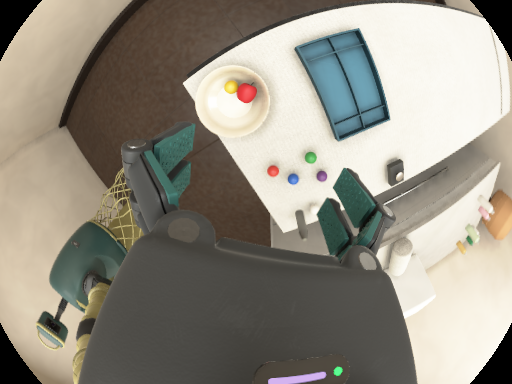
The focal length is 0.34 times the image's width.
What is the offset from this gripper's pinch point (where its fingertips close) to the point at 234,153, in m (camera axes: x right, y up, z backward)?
(-0.066, 0.093, -0.341)

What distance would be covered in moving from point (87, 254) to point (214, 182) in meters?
1.17

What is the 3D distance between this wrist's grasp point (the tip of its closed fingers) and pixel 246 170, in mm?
375

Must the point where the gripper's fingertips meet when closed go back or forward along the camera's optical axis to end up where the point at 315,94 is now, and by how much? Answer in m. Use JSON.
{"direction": "forward", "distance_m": 0.236}

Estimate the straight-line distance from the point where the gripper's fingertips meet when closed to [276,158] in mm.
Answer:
356

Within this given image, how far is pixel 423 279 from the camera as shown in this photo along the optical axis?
0.55 m

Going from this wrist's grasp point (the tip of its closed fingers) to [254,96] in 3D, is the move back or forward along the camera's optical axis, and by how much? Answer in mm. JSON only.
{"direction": "forward", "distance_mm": 217}

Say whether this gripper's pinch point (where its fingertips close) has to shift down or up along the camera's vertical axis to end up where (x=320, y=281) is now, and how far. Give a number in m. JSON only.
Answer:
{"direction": "down", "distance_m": 0.034}

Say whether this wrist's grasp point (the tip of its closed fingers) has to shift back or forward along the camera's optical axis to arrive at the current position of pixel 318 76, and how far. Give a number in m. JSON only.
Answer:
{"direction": "forward", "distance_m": 0.204}

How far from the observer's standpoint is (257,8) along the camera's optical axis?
69.8 centimetres

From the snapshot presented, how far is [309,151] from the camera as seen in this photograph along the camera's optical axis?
0.45m

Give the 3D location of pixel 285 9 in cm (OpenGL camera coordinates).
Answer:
(20.0, 123.8, -69.1)

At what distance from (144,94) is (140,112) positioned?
16.6 cm

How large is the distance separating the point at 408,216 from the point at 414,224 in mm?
59

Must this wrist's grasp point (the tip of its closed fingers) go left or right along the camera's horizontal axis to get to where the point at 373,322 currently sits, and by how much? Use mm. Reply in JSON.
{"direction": "right", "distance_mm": 22}

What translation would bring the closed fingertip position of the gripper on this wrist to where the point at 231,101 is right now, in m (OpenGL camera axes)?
(-0.066, 0.207, -0.253)

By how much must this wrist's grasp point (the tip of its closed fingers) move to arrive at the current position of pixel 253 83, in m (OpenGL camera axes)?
(-0.012, 0.228, -0.206)

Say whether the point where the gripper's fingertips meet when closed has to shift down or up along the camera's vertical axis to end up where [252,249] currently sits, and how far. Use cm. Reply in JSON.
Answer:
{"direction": "down", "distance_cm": 2.9}

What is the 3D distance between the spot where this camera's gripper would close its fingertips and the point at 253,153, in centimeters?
35.1

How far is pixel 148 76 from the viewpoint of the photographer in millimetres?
974
